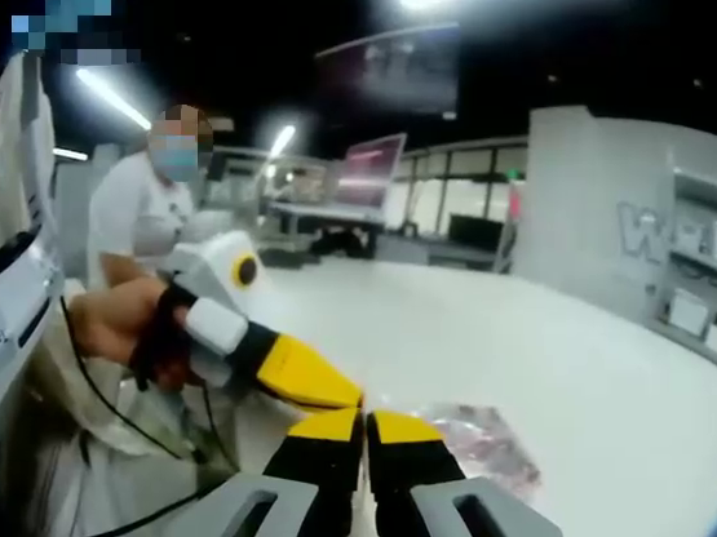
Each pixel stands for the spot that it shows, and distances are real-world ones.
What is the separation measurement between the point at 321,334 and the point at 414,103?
0.665 metres

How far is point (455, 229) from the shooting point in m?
3.485

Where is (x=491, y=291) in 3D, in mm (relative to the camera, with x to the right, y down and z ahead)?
(378, 60, 712)

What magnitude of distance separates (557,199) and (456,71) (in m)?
2.402

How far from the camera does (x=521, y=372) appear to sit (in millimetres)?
261

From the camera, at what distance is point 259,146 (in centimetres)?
441.3

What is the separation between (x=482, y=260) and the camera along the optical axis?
273.3cm

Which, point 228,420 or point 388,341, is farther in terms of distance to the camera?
point 388,341

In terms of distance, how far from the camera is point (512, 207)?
9.076ft

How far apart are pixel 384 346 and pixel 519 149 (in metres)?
3.807

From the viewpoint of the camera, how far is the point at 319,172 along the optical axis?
15.956 feet

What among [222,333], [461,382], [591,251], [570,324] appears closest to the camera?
[222,333]

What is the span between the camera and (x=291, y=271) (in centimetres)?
54.1

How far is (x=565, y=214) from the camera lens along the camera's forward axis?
210.5 cm

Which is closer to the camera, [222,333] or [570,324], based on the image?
[222,333]

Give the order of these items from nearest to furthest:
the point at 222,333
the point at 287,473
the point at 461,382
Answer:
1. the point at 287,473
2. the point at 222,333
3. the point at 461,382

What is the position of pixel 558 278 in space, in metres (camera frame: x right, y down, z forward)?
(1.942, 0.064, 2.141)

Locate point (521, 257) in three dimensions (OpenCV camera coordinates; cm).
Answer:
(175.3, -14.0, 258.3)

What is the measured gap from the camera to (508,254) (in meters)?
2.734

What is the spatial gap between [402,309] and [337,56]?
36.63 inches

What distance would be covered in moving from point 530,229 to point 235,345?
10.095ft

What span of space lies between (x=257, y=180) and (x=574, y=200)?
4.759 m
